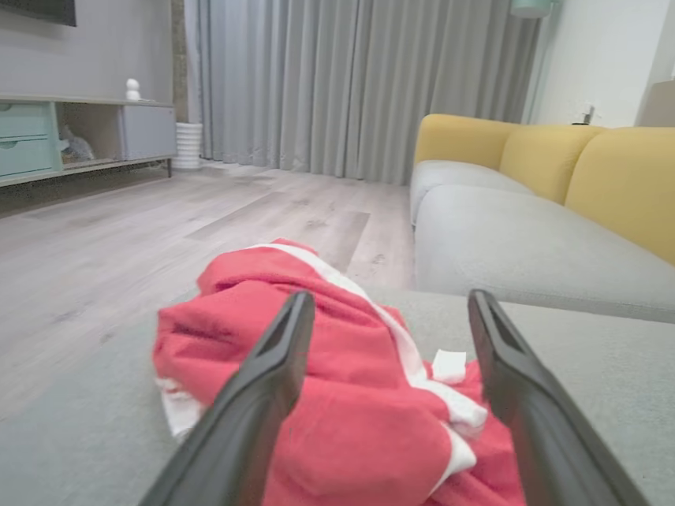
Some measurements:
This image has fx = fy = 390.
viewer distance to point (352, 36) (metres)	3.42
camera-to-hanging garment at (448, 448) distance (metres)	not in this picture
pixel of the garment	(359, 414)
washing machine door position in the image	no washing machine door in this image
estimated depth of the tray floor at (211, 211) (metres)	not in the image
